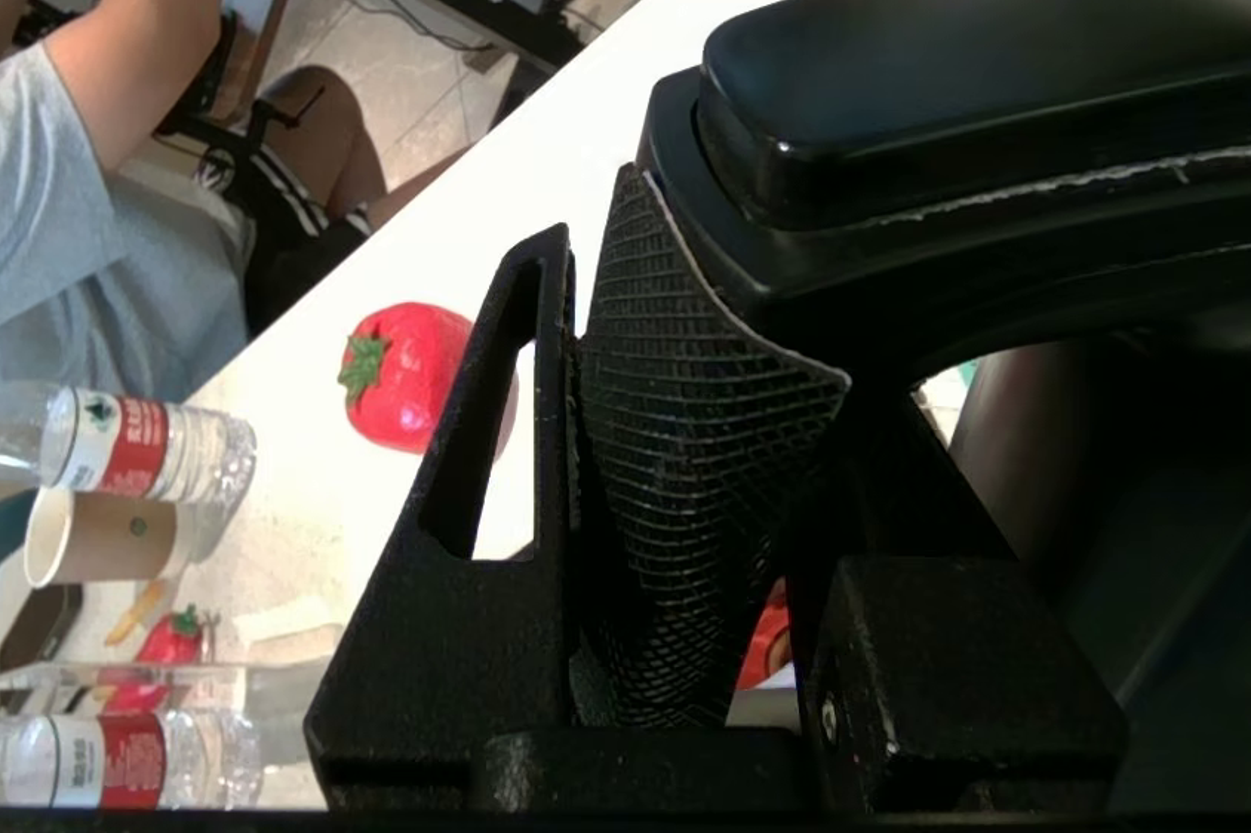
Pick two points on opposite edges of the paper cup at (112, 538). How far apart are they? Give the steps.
Real span ≈ 10.5 cm
Edges: (25, 538), (178, 538)
Span in pixels = 178 - 25 = 153 px
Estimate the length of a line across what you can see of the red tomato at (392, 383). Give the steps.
Real span ≈ 7.0 cm
Edges: (372, 440), (421, 305)
Span in pixels = √((421 - 372)² + (440 - 305)²) = 144 px
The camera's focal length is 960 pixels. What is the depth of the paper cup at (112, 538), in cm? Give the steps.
Depth = focal length × real span / span in pixels = 960 × 10.5 / 153 = 65.9 cm
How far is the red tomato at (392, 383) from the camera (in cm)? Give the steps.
Depth = focal length × real span / span in pixels = 960 × 7.0 / 144 = 46.7 cm
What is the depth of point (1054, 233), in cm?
7.3
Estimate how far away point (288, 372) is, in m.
0.653
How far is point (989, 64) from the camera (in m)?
0.079
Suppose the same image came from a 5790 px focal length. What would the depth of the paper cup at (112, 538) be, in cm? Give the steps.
Depth = focal length × real span / span in pixels = 5790 × 10.5 / 153 = 397.4 cm
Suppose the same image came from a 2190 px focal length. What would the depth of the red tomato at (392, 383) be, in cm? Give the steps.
Depth = focal length × real span / span in pixels = 2190 × 7.0 / 144 = 106.5 cm
